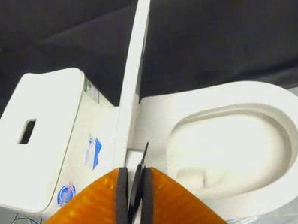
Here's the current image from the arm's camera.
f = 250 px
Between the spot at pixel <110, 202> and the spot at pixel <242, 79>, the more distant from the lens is the spot at pixel <242, 79>.
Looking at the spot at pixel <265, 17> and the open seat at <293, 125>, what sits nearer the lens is the open seat at <293, 125>.
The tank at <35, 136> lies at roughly 0.45 meters from the camera.
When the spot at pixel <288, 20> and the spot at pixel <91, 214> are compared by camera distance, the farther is the spot at pixel <288, 20>.
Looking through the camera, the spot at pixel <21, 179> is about 0.38 meters away.
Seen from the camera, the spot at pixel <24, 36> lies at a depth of 0.69 meters.
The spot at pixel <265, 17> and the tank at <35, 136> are 0.77 meters apart.
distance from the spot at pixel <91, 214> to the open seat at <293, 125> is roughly 0.53 meters
